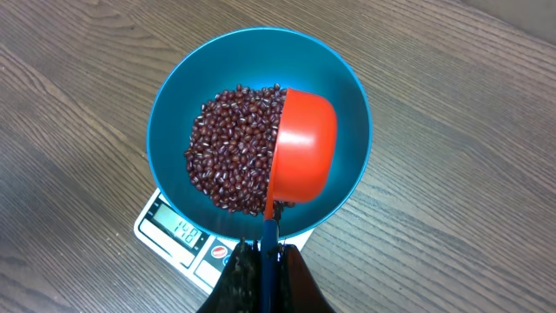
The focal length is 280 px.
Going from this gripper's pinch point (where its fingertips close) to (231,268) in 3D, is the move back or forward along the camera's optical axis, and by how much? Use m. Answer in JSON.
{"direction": "back", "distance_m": 0.024}

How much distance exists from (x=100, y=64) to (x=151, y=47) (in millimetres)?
68

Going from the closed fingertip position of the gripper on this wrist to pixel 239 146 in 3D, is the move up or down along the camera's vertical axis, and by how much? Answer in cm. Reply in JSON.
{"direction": "up", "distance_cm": 4.3}

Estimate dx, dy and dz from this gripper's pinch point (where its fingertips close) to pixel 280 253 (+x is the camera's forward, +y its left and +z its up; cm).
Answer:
(-1.0, -0.2, 0.6)

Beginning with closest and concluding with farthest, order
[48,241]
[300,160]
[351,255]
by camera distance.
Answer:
[300,160] → [351,255] → [48,241]

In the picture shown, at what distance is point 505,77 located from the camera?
0.314 meters

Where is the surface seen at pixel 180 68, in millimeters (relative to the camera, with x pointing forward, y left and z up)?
(226, 77, 70)

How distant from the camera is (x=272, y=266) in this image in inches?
3.10

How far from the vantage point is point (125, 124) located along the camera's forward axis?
0.329 metres

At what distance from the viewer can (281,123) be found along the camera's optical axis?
13.4cm

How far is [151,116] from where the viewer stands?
0.215 metres

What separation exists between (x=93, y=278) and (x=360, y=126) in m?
0.302

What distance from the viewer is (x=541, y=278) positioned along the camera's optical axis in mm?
262

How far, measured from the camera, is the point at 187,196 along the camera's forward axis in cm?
22.7

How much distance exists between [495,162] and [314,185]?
0.259 m

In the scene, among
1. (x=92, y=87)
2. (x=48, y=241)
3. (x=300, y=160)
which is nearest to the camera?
(x=300, y=160)

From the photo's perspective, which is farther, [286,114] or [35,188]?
[35,188]

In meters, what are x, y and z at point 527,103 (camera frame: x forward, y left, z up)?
(0.305, -0.275, 0.056)

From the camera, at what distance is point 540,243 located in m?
0.269

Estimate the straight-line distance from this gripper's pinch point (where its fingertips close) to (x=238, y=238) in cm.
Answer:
10.2

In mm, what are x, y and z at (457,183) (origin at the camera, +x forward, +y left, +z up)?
(289, -187, -29)

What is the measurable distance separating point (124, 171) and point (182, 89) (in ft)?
0.456

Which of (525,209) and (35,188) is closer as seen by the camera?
(525,209)

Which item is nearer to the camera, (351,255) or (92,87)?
(351,255)

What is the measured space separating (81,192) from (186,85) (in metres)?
0.187

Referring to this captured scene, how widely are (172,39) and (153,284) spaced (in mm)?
286

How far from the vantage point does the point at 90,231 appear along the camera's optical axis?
0.985 ft
